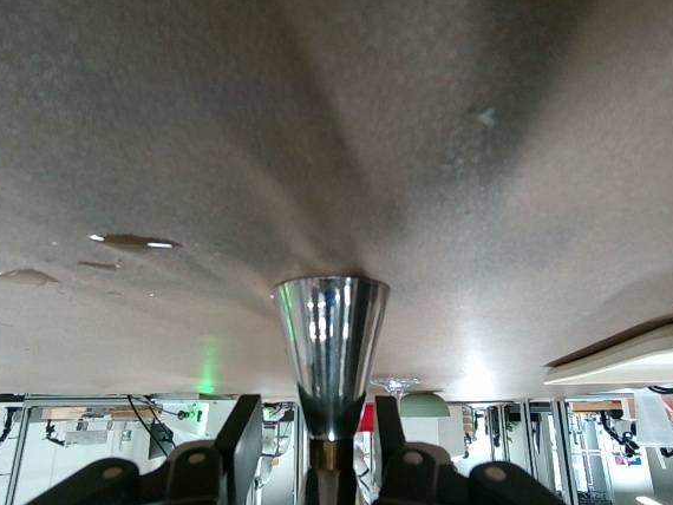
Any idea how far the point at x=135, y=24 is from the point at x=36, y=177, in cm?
approx. 5 cm
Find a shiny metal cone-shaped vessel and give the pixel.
x=331, y=349
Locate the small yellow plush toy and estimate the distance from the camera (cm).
no small yellow plush toy visible
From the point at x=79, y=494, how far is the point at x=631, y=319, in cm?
approx. 23 cm
